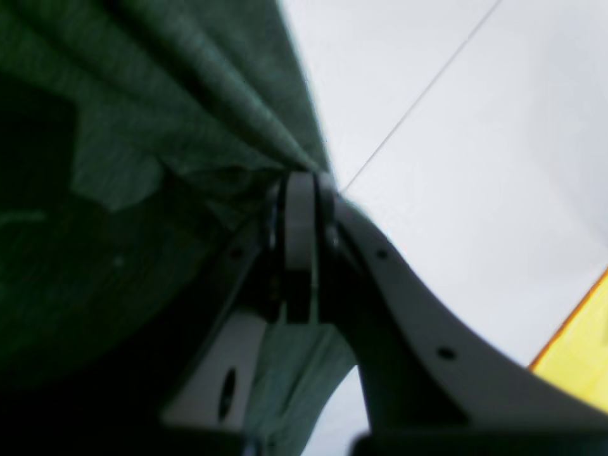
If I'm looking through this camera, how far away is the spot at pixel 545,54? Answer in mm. Around 203 mm
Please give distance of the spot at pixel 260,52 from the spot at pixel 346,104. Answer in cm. Around 4.8 cm
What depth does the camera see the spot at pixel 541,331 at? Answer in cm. Around 35.3 cm
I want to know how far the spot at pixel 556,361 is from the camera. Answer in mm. Around 393 mm
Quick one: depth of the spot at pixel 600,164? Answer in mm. Around 280 mm
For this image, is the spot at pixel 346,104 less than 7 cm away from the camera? No
